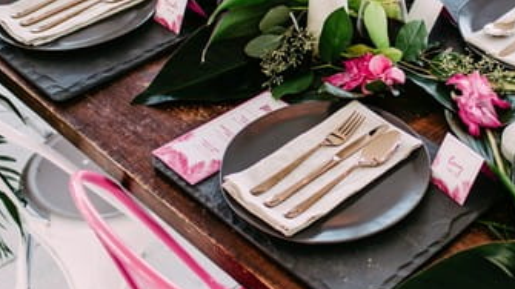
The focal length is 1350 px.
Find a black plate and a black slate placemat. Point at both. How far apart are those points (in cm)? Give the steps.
Black plate: at (348, 212), depth ~ 166.6 cm
Black slate placemat: at (365, 255), depth ~ 162.2 cm
Difference across the image ~ 5.0 cm
Depth difference = 166.6 - 162.2 = 4.4 cm
Total distance = sqrt(difference across the image**2 + depth difference**2) = sqrt(5.0**2 + 4.4**2) = 6.7 cm
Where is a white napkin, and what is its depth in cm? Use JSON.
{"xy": [322, 156], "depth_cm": 175.1}
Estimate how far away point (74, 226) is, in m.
2.032
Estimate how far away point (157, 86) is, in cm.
187.9
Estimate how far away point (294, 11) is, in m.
1.931
